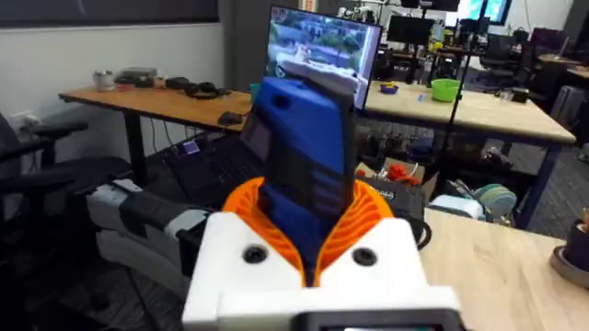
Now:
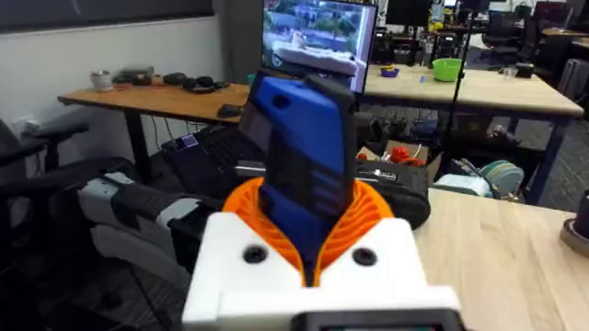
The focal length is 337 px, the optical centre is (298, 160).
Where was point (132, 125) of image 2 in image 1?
[130, 126]
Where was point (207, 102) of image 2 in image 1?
[209, 108]
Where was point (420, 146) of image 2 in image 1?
[416, 165]
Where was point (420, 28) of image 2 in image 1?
[420, 47]
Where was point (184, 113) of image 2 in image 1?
[185, 118]
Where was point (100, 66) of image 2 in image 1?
[103, 67]
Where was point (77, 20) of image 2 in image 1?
[84, 20]
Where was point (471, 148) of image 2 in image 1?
[465, 168]
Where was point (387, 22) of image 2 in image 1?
[389, 39]
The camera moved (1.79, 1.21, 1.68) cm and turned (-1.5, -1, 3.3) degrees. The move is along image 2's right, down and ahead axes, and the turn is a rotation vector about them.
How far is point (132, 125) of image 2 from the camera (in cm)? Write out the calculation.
Match in image 1: (130, 126)
Lens distortion: small
Corrected for the turn = (130, 126) rotated by (1.5, 1, -3.3) degrees = (135, 127)
Parallax in x = 135 - 132 = 3 px, too small to triangulate
Estimated depth ≈ 236.9 cm
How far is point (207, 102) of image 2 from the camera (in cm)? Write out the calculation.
Match in image 1: (209, 108)
Lens distortion: small
Corrected for the turn = (209, 108) rotated by (1.5, 1, -3.3) degrees = (212, 104)
Parallax in x = 212 - 207 = 5 px, too small to triangulate
Estimated depth ≈ 179.0 cm
